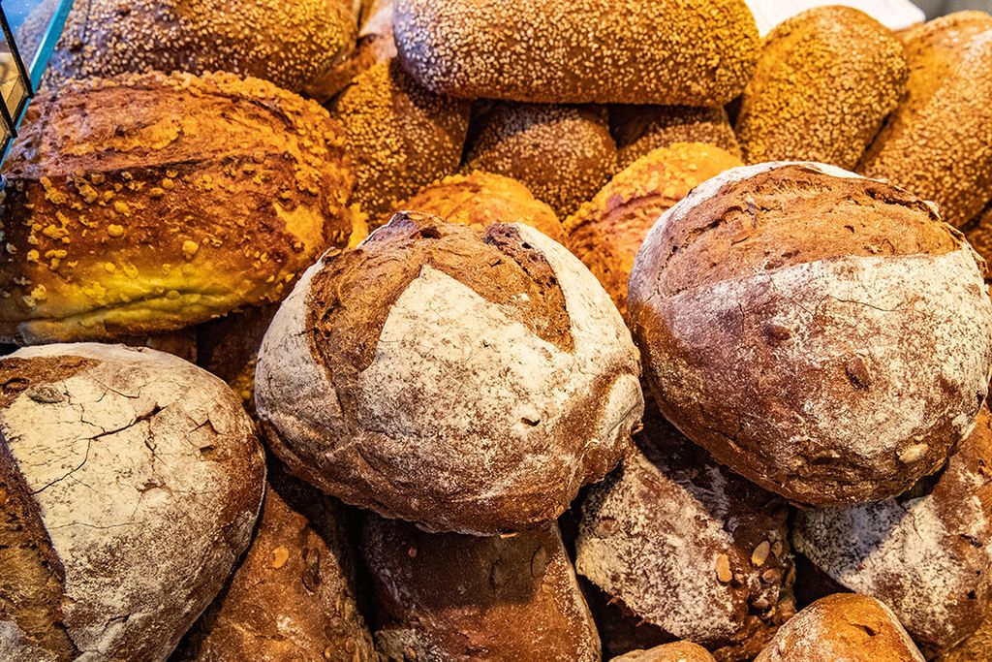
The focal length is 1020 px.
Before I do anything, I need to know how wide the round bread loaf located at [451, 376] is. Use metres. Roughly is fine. 0.20 metres.
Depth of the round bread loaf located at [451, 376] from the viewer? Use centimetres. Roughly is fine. 51 centimetres.
